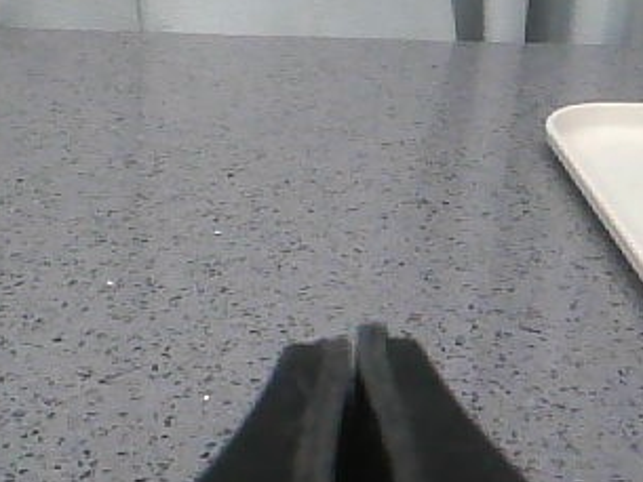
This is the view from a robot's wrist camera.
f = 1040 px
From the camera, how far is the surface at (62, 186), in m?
Roughly 0.391 m from the viewpoint.

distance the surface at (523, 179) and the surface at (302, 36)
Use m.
Best guess: 0.226 m.

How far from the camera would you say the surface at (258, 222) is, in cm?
The surface at (258, 222) sits about 36.8 cm away.

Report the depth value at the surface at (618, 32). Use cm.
It's roughly 61.7 cm from the lens.

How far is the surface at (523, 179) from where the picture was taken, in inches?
The depth is 16.2 in.

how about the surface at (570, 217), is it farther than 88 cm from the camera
No

